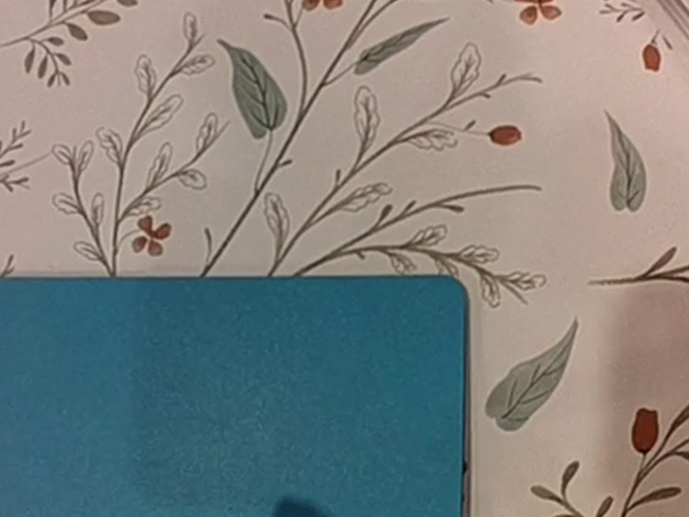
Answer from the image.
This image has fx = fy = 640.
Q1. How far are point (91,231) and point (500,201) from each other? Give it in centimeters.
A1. I'd say 11.7 cm.

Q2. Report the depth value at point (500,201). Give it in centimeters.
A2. It's about 15.9 cm away.

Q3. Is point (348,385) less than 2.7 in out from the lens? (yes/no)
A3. No.

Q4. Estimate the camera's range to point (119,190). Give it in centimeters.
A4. Somewhere near 17.8 cm.

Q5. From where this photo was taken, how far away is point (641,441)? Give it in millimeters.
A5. Around 144 mm.

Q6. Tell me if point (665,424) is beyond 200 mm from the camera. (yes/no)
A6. No.

